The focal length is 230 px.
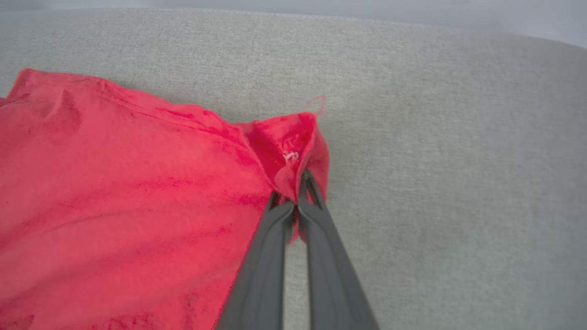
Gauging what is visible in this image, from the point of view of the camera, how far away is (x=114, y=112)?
19.7cm

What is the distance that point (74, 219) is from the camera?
0.179m

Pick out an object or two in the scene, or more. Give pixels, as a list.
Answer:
- garment [294, 147]

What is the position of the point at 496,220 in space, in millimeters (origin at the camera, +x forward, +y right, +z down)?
(186, 176, 50)

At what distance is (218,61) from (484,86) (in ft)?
0.845

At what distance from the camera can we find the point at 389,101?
0.203 m

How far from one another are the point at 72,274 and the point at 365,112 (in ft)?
0.910

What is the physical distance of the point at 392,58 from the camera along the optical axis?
0.214 metres

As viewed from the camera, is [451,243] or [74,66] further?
[74,66]

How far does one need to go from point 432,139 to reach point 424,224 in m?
0.075

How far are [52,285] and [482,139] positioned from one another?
38.4 centimetres

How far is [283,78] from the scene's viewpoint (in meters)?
0.209

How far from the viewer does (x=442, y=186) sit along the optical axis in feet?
0.621

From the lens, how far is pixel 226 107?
0.667 feet

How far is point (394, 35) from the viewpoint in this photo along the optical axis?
221 millimetres

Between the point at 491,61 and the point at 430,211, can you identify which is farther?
the point at 491,61

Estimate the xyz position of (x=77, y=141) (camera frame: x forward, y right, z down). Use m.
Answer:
(0.193, -0.191, -0.018)
